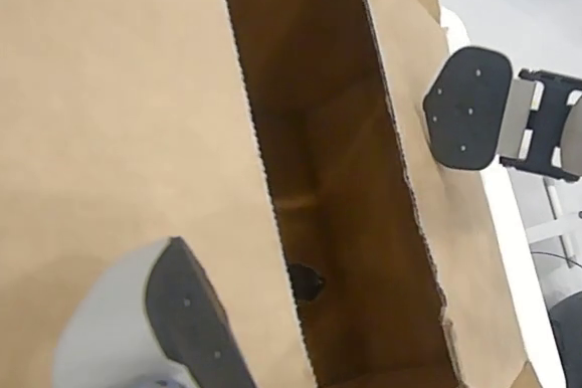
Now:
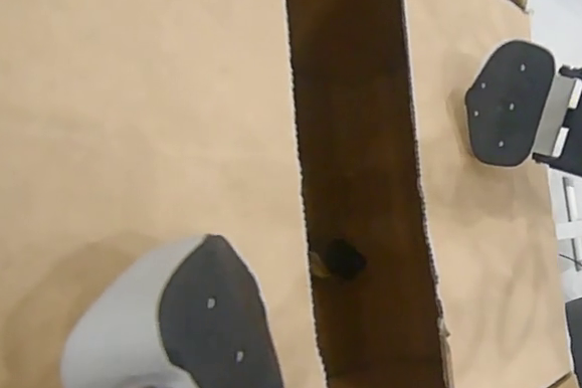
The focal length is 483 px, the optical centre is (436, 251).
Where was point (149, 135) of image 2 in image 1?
[59, 180]
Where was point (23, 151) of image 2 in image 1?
out of view
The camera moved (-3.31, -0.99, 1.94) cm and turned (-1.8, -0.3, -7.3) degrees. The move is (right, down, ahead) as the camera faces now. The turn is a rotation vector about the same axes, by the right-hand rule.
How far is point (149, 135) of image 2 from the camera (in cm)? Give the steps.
Same point in image 1: (59, 180)
Lens distortion: too large to triangulate
Depth by eye: about 10.4 cm
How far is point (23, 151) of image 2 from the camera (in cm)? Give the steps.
Same point in image 1: out of view, so can't triangulate
Depth by eye: about 8.5 cm
